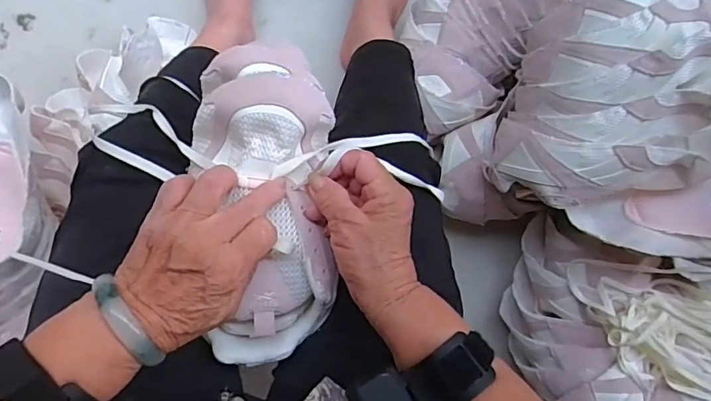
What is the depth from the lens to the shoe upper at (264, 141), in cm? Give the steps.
Edge pixels: (262, 43), (266, 363)
Actual size across the line of sight ~ 24.9 cm
Apparent size = sqrt((266 - 262)**2 + (363 - 43)**2) = 320 px
Focal length ~ 490 px
Depth = focal length * actual size / apparent size = 490 * 24.9 / 320 = 38.1 cm
